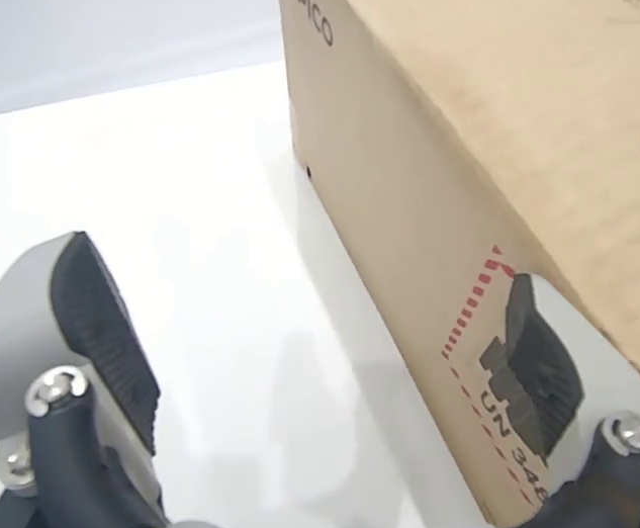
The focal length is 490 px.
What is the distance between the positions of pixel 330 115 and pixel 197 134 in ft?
0.527

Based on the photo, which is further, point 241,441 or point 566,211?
point 241,441

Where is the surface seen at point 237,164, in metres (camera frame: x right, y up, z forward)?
(-0.057, 0.069, 0.334)

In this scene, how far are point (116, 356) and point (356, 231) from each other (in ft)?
0.563

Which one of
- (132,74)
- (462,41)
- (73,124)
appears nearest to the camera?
(462,41)

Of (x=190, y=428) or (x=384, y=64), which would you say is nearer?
(x=384, y=64)

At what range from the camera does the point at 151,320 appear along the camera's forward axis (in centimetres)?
27.9

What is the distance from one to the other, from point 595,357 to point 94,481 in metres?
0.088

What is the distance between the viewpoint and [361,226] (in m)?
0.242

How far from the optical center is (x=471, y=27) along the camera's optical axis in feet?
0.448

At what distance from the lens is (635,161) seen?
11.1cm

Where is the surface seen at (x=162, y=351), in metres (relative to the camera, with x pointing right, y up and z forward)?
(-0.087, -0.048, 0.269)

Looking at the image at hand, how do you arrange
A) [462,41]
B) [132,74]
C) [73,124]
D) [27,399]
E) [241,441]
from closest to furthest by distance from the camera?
[27,399] → [462,41] → [241,441] → [73,124] → [132,74]

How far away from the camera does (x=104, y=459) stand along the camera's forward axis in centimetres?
7.4

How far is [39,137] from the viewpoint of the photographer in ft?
1.146

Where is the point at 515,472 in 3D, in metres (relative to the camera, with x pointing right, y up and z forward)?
(0.072, -0.077, 0.176)

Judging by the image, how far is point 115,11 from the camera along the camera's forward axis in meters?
1.470

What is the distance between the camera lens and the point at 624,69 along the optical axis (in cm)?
12.0

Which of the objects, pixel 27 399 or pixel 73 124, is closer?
pixel 27 399

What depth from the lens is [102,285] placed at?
10.5 cm

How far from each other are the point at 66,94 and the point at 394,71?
139.9cm

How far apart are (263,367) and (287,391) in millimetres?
19

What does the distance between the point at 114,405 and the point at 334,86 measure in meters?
0.156
